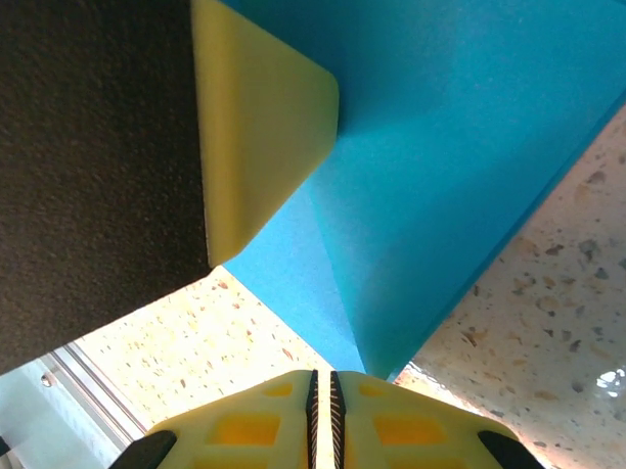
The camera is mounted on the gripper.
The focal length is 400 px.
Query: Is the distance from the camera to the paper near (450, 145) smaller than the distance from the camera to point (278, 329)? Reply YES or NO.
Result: YES
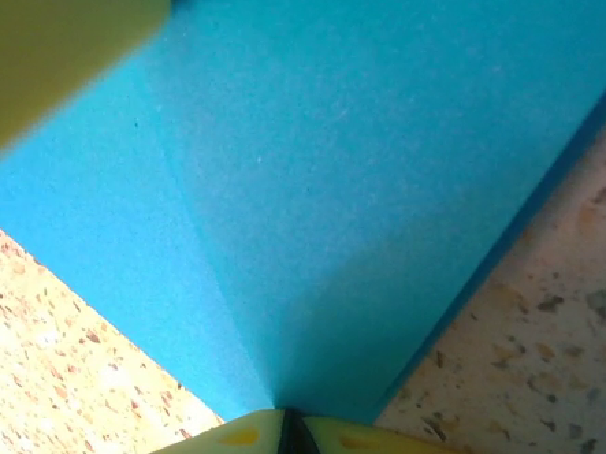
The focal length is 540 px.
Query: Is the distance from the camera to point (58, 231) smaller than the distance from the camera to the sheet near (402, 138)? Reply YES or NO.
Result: NO
